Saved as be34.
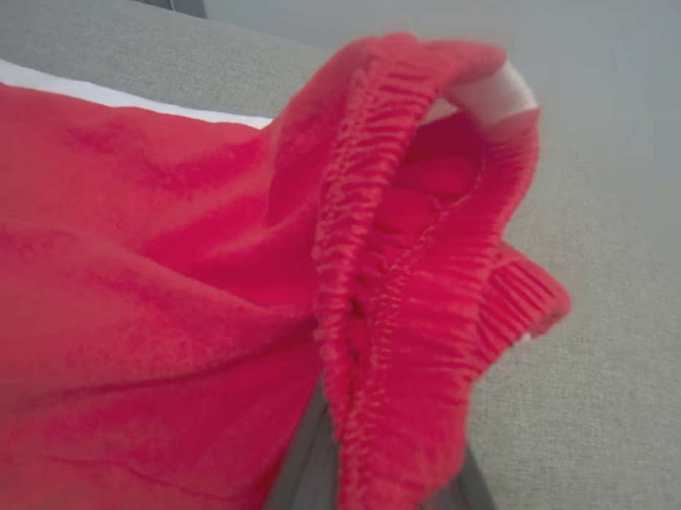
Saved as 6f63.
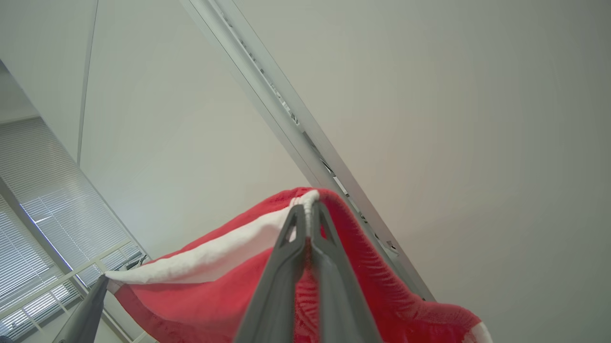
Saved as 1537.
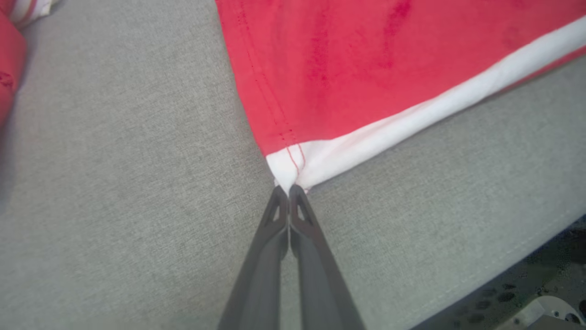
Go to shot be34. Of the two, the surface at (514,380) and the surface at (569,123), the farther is the surface at (569,123).
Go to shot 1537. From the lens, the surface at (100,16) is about 151 millimeters away.
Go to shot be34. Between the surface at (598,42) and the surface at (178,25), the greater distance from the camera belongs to the surface at (598,42).
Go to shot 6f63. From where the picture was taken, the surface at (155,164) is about 663 millimeters away.
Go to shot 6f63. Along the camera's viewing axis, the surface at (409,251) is 380 millimeters out.
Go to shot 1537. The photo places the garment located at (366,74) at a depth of 138 millimeters.
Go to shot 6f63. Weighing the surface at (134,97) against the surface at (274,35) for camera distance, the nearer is the surface at (274,35).
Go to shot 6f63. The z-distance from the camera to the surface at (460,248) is 333 millimeters.
